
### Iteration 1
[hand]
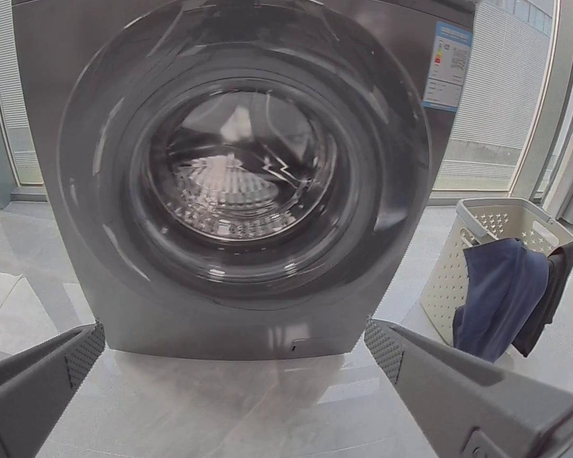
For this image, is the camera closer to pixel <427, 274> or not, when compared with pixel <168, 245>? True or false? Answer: false

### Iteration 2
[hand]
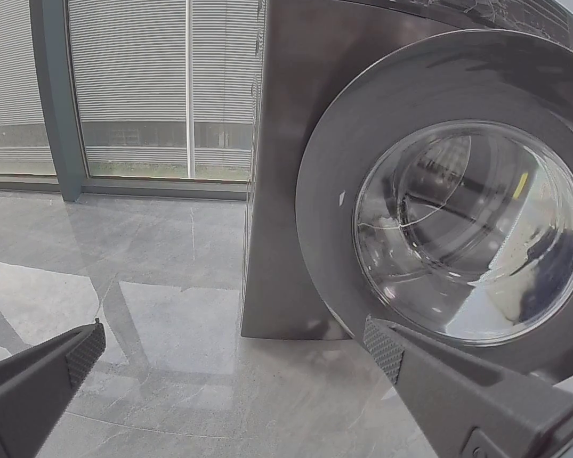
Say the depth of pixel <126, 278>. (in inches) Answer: 30.3 inches from the camera.
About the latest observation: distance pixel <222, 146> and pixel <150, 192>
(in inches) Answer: It comes to 15.4 inches.
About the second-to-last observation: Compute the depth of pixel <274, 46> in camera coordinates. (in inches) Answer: Approximately 9.5 inches.
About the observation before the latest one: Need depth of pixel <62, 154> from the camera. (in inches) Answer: 9.9 inches, roughly.
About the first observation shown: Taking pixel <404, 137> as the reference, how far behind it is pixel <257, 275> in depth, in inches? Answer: Roughly 5.6 inches.
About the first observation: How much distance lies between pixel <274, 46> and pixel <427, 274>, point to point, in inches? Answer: ~39.1 inches
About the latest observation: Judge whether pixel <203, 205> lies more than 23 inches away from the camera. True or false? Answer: true
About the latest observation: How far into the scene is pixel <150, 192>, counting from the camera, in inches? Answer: 45.0 inches from the camera.
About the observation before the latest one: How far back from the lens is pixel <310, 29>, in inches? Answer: 9.2 inches or so.
